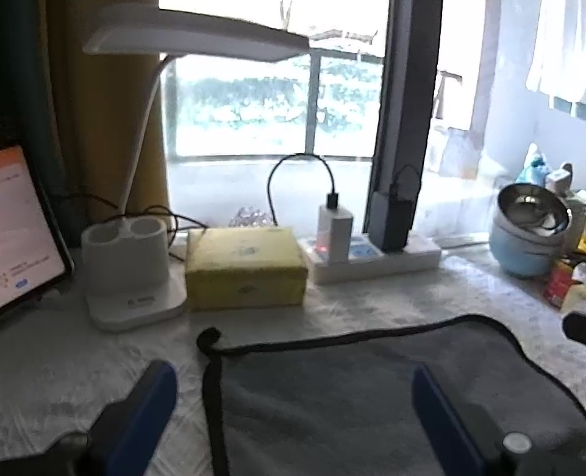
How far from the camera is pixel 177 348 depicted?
1.017 feet

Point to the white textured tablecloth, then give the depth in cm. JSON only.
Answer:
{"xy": [63, 401], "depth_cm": 23.1}

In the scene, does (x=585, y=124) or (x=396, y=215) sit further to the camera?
(x=585, y=124)

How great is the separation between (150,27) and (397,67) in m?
0.505

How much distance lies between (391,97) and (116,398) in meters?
0.587

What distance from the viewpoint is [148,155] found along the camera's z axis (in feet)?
1.367

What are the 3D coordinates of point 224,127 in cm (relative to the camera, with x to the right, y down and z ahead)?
(-10.7, -17.6, 56.4)

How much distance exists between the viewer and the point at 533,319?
0.383 m

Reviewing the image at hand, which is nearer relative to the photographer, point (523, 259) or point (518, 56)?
point (523, 259)

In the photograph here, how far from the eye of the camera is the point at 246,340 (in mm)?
330

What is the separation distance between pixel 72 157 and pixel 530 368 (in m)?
0.556

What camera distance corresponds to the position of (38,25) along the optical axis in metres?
0.282

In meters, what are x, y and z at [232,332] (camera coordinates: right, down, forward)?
(-0.057, 0.088, 0.339)

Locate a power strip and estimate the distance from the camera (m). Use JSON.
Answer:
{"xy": [374, 252], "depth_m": 0.465}

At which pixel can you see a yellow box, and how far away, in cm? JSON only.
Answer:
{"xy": [246, 267], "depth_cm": 35.7}

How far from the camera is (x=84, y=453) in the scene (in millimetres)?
63

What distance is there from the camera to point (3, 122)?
319 millimetres

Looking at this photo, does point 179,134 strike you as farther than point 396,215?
Yes

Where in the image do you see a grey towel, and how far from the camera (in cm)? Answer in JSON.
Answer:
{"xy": [343, 426], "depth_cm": 23.7}

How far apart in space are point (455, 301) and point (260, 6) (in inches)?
19.83

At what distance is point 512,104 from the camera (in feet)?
2.337
